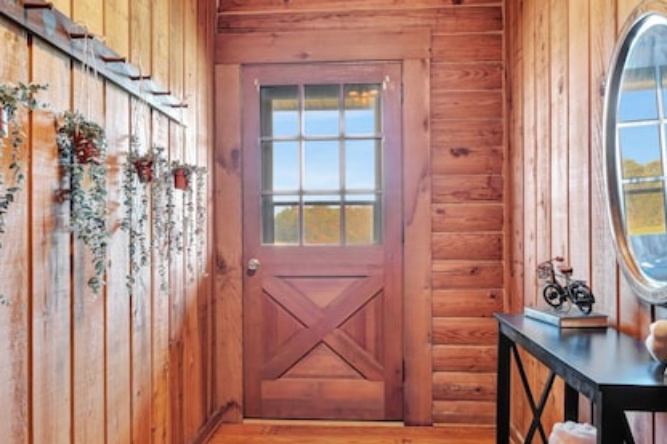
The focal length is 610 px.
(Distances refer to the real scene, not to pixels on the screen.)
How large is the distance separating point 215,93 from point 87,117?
1.82 meters

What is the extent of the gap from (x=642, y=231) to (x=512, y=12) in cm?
204

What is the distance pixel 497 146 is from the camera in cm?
356

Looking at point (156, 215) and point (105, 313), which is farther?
point (156, 215)

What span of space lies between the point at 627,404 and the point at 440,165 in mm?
2481

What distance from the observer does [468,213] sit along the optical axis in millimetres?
3548

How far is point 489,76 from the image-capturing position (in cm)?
358

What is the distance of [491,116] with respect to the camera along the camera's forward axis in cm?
358

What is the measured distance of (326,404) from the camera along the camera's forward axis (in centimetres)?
352

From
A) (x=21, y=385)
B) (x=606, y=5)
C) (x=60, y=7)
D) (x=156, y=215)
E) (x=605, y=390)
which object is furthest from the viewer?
(x=156, y=215)

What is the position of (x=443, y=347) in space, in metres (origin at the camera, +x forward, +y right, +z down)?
(3.51, 0.63, 0.73)

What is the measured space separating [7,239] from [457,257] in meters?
2.61

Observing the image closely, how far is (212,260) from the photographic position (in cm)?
350

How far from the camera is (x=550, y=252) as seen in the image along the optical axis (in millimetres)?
2668

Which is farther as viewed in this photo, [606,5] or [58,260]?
[606,5]

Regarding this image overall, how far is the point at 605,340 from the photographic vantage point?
1.68 meters

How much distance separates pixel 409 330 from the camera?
11.5ft

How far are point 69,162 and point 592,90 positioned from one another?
68.9 inches

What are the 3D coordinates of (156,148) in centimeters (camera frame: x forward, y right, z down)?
(234, -68, -28)

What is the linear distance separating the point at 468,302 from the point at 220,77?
6.38 ft

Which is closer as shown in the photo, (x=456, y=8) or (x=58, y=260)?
(x=58, y=260)

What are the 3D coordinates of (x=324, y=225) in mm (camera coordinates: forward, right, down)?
(3575, -54, 22)

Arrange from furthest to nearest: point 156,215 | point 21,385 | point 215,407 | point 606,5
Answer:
point 215,407, point 156,215, point 606,5, point 21,385
